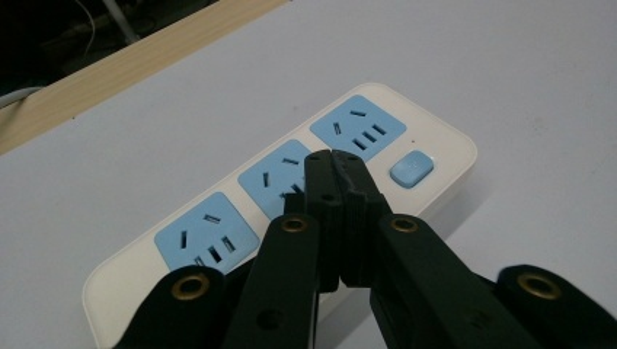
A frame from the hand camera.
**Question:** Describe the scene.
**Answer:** A white power strip with three light blue socket panels and a blue switch lies on a pale grey surface. A black gripper with its jaws closed reaches over it from the bottom of the view. A wood-coloured edge and a dark area with cables are at the upper left.

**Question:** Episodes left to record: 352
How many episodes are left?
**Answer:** 352 episodes

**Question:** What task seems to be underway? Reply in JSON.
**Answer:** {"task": "reaching toward a power strip with a gripper"}

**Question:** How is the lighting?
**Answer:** Dim and soft, with faint shadows

**Question:** Quick check: width of the blue button at 411,170?
**Answer:** Close to 1.2cm.

